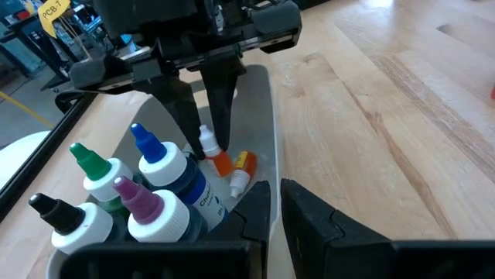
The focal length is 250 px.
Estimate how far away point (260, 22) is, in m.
0.171
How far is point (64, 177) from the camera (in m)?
0.372
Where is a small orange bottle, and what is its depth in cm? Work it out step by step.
Pixel: (246, 163)
Edge pixels: (233, 197), (250, 152)
Apparent span = √((250 - 233)² + (197 - 152)²) = 48 px
Physical span ≈ 4.8 cm
Depth = focal length · physical span / apparent span = 250 · 4.8 / 48 = 25.0 cm
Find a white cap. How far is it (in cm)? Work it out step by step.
Pixel: (162, 171)
Edge pixels: (146, 177), (181, 152)
Apparent span = √((181 - 146)² + (177 - 152)²) = 43 px
Physical span ≈ 2.5 cm
Depth = focal length · physical span / apparent span = 250 · 2.5 / 43 = 14.5 cm
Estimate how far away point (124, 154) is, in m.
0.236
